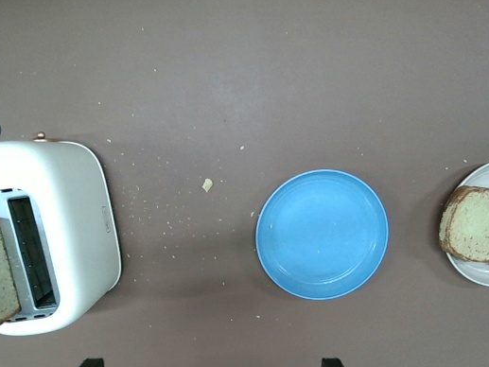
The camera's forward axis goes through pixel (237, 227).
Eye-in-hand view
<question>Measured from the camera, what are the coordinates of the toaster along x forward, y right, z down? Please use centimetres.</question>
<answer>[39.4, -20.9, -4.3]</answer>
